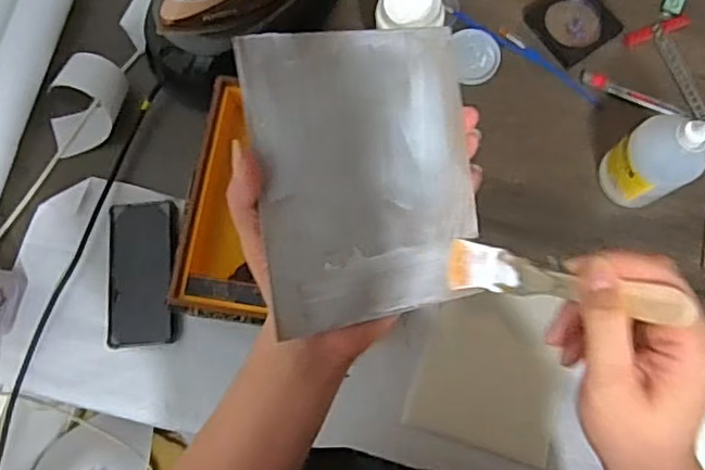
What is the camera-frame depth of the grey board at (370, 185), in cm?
37.5
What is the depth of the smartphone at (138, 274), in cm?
76.4
